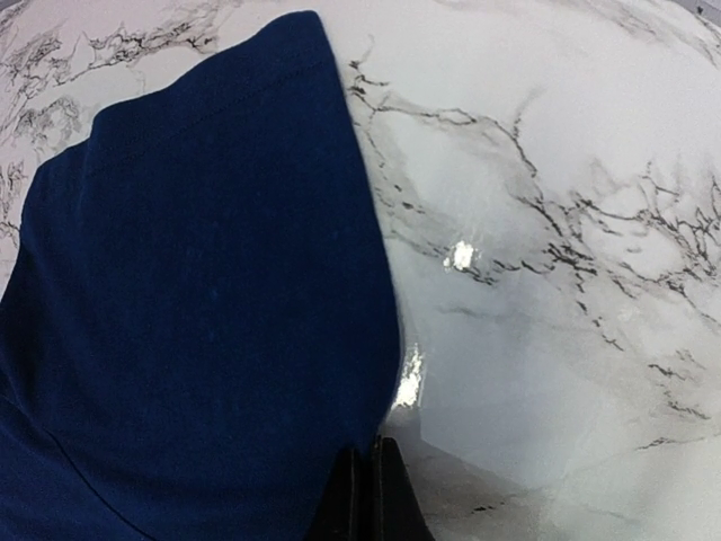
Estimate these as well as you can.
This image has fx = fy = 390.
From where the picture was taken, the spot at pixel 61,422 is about 12.6 cm away.
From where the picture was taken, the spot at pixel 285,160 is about 11.1 cm away.
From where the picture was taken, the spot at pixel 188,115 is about 12.3 cm away.
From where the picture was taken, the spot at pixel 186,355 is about 11.2 cm away.
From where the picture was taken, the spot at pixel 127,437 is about 11.6 cm away.
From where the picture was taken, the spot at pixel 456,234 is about 9.8 cm away.
